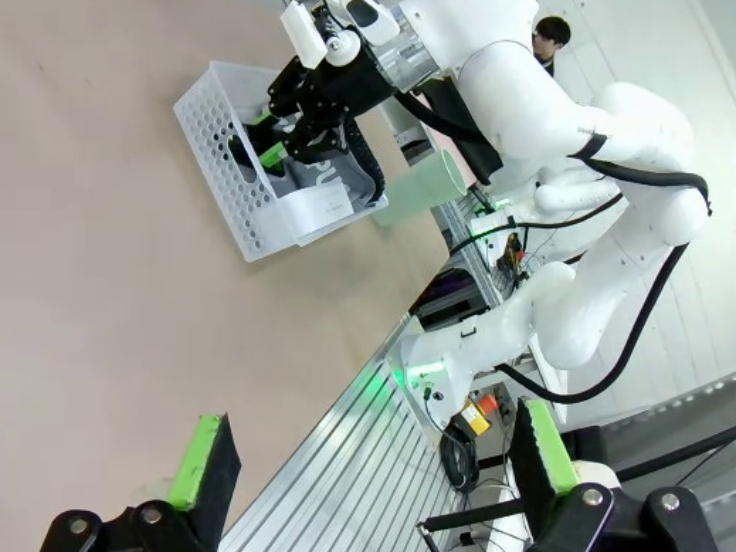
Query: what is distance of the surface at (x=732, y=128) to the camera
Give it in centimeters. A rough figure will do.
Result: Approximately 236 centimeters.
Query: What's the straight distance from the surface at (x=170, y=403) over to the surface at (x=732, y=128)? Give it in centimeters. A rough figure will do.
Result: It comes to 315 centimeters.
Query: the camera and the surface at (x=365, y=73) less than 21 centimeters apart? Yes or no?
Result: No.
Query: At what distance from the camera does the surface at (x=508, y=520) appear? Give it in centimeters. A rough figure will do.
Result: Maybe 99 centimeters.
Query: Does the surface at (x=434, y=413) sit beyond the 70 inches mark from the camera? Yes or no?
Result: No.
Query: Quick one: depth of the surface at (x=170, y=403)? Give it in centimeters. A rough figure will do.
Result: I'd estimate 38 centimeters.
